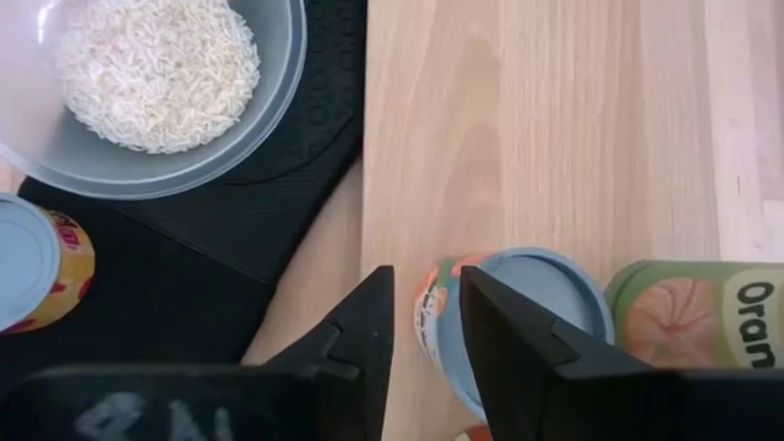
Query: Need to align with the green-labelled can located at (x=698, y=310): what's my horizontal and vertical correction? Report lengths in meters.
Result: right by 0.109, down by 0.031
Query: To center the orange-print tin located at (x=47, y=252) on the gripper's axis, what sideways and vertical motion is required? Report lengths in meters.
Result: left by 0.166, down by 0.021
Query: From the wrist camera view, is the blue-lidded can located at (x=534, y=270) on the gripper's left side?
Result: no
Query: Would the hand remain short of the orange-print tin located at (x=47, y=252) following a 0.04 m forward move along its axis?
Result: yes
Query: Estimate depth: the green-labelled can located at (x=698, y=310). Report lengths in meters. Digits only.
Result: 0.153
